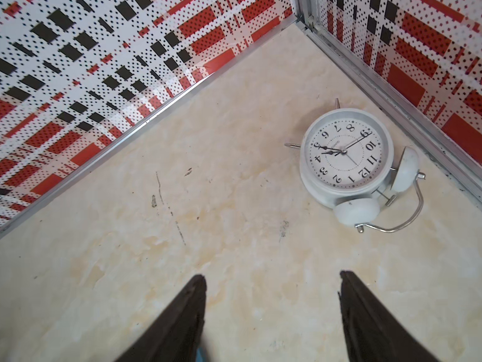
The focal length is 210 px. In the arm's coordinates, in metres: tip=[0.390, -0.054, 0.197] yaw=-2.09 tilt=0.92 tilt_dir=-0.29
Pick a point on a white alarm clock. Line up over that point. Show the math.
White alarm clock: pixel (348, 173)
Where the gripper would land: (314, 281)
Error right in the image ≈ 0.053 m
Error up in the image ≈ 0.107 m
Image right, in the arm's axes = (cos(yaw), sin(yaw)) = (cos(-2.09), sin(-2.09)) = (-0.496, -0.868)
Image up, in the arm's axes = (-sin(yaw), cos(yaw)) = (0.868, -0.496)
Move = error right × image right + error up × image up = 0.053 × (-0.496, -0.868) + 0.107 × (0.868, -0.496) = (0.067, -0.099) m
Goal = tip + move = (0.390, -0.054) + (0.067, -0.099) = (0.457, -0.153) m
Distance to move = √(0.067² + (-0.099)²) = 0.120 m
Lined up before moving (within 0.02 m)? 0.120 ≥ 0.02, so no
